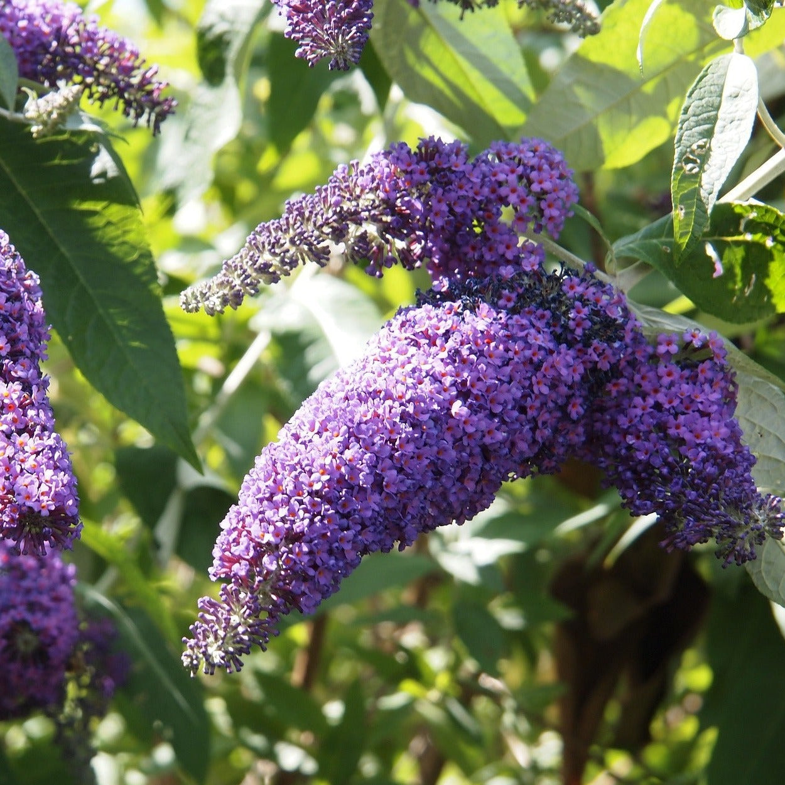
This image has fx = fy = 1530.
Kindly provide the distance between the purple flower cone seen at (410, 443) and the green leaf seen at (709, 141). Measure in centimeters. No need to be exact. about 15 centimeters
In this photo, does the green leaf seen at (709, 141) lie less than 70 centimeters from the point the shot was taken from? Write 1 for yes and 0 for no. 1
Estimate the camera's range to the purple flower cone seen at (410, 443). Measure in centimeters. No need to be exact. about 50 centimeters
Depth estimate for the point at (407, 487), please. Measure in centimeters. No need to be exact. about 50 centimeters
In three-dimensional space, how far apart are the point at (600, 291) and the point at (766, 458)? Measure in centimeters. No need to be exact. about 9 centimeters
